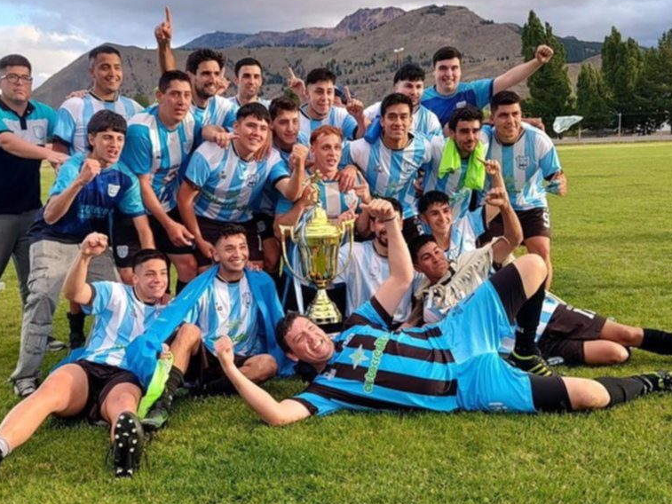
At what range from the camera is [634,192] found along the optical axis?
54.6ft

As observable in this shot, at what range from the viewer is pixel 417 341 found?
3986 millimetres

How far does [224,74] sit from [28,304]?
2677 mm

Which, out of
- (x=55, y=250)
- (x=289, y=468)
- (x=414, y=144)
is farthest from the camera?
(x=414, y=144)

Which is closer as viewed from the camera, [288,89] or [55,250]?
[55,250]

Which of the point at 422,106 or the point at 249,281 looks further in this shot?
the point at 422,106

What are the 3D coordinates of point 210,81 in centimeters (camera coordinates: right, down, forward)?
(-105, -143, 547)

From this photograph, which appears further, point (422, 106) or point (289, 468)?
point (422, 106)

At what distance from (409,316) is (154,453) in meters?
2.00

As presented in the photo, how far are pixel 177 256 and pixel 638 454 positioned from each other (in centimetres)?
353

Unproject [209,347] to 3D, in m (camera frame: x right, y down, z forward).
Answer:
(-0.86, 0.65, 4.45)

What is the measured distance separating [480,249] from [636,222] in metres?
8.42

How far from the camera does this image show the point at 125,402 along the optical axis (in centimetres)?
365

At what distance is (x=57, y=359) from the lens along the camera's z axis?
17.7 feet

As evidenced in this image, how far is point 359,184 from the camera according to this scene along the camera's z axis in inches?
209

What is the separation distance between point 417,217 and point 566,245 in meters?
5.17

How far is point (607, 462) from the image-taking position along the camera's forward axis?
10.8 ft

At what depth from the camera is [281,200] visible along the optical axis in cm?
541

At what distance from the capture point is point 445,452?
11.2ft

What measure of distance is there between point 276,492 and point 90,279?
269 cm

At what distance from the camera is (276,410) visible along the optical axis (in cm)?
371

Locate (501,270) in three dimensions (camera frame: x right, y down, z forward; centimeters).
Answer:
(101, 11, 412)

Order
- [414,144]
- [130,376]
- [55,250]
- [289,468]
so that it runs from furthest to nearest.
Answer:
[414,144], [55,250], [130,376], [289,468]
